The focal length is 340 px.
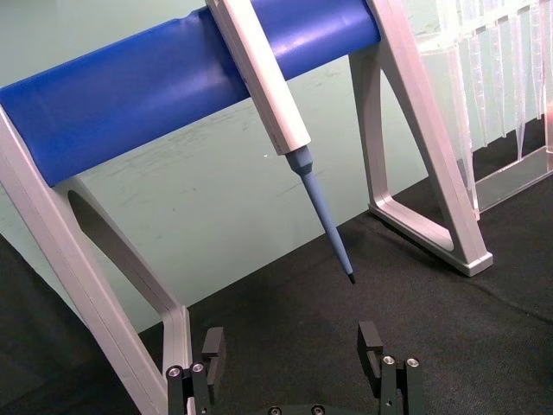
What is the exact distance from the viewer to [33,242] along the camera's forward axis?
23.25 inches

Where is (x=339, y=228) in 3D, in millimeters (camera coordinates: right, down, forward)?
(77, 33, 430)

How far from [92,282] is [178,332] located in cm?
15.3

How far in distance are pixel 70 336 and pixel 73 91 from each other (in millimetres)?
537

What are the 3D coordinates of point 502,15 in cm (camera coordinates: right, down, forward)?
(20.2, -16.8, 30.4)

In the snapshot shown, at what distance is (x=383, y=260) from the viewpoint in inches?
13.79

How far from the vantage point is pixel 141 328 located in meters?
0.709

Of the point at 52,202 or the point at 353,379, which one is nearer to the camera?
the point at 52,202

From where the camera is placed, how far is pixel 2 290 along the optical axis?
0.528 meters

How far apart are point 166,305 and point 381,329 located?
0.737 feet

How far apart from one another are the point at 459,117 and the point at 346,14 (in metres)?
0.148

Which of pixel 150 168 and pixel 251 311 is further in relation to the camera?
pixel 150 168

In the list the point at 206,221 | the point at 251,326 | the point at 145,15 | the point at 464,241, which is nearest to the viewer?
the point at 464,241

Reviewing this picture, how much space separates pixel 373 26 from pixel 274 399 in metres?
0.292

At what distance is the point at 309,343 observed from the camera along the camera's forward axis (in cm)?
29.3

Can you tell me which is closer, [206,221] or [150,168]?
[150,168]

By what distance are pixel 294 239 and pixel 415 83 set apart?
1.762ft

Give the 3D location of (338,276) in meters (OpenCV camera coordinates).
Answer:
(0.063, 0.077, 0.357)

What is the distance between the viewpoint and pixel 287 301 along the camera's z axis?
13.88 inches

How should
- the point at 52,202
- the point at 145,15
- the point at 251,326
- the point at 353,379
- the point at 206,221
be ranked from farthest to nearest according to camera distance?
the point at 206,221 > the point at 145,15 > the point at 251,326 > the point at 353,379 > the point at 52,202

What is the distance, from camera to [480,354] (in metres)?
0.232

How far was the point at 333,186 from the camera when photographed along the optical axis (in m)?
0.762

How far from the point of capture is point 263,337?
0.319 m
